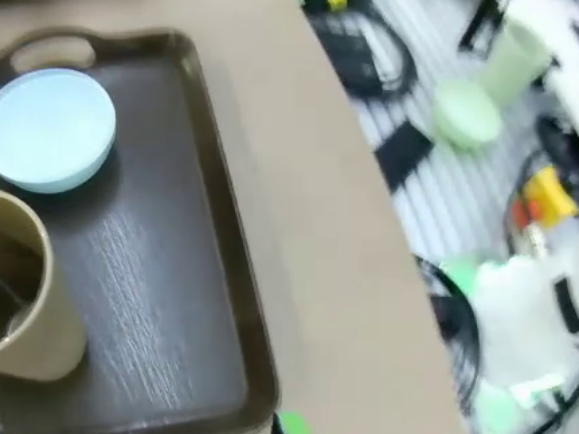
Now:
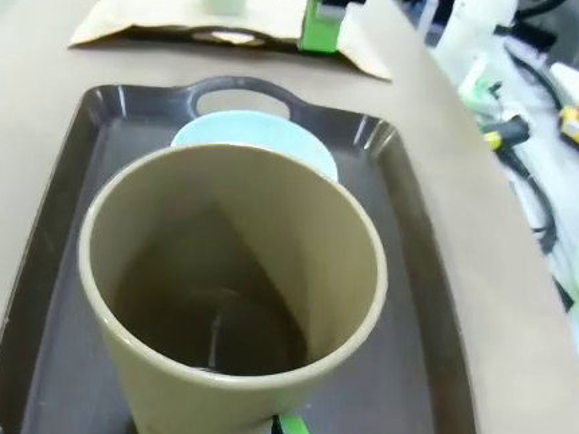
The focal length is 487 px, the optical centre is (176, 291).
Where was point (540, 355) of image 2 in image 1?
[347, 219]
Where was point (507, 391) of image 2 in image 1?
[308, 259]
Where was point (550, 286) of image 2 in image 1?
[362, 151]
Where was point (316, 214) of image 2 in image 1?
[17, 223]
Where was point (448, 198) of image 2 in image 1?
[251, 88]
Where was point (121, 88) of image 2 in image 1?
out of view
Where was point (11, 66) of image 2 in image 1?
out of view
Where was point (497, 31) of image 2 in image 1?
out of view
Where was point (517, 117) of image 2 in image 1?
out of view
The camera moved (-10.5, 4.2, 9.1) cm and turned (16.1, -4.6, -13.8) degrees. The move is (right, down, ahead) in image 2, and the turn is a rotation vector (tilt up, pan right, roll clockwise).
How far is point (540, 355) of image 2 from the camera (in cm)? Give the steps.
Same point in image 1: (347, 219)
Lens distortion: too large to triangulate
Estimated depth: about 30.7 cm
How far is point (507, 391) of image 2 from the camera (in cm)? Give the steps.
Same point in image 1: (308, 259)
Lens distortion: too large to triangulate
Estimated depth: about 28.9 cm
